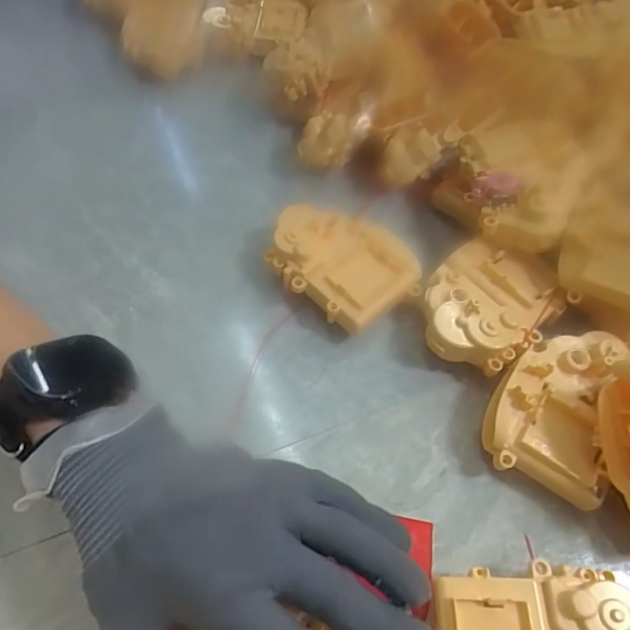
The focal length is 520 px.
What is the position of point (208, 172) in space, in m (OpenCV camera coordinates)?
(-0.089, -0.120, 0.431)

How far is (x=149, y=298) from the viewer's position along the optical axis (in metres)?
0.355

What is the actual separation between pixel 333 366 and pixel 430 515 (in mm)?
104

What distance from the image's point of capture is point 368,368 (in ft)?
1.077

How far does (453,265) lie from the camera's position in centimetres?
33.5

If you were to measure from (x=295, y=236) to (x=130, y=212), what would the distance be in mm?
152

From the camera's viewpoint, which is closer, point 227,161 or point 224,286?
point 224,286

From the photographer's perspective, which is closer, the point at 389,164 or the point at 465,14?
the point at 389,164

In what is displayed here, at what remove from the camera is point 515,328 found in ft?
0.996

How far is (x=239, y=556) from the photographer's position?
191mm

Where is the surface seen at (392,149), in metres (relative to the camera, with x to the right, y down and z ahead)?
(0.058, -0.123, 0.384)

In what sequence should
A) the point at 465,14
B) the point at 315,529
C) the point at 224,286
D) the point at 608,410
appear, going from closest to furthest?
the point at 315,529 < the point at 608,410 < the point at 224,286 < the point at 465,14

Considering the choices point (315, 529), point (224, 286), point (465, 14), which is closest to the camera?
point (315, 529)

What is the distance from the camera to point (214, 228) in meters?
0.394

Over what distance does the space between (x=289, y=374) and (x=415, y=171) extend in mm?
177

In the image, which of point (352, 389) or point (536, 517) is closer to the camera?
point (536, 517)

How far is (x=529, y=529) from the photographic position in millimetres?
276

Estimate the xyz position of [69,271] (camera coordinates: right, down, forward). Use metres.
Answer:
(-0.176, -0.032, 0.367)

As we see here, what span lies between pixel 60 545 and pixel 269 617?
0.151 metres

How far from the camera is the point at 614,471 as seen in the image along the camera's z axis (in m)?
0.257

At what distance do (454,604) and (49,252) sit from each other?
0.344 m

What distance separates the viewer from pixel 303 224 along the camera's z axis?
1.122 ft

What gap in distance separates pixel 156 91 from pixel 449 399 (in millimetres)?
417
